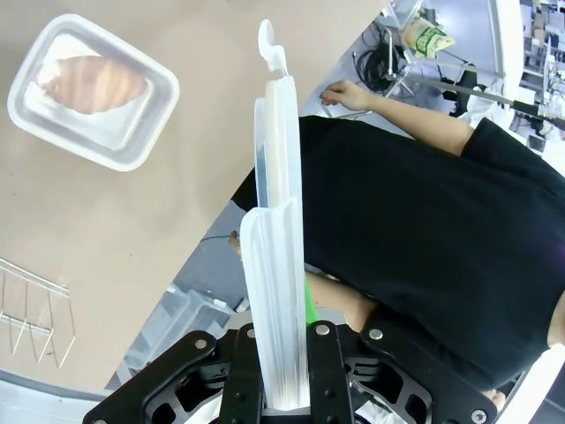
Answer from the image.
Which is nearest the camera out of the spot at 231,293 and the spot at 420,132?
The spot at 420,132
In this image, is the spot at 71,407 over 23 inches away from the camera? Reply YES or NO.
YES
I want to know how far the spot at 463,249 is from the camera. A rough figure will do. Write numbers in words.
Seventeen inches
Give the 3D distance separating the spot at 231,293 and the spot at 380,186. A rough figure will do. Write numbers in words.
Sixty-three inches
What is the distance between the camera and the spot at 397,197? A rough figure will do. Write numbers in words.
Twenty inches
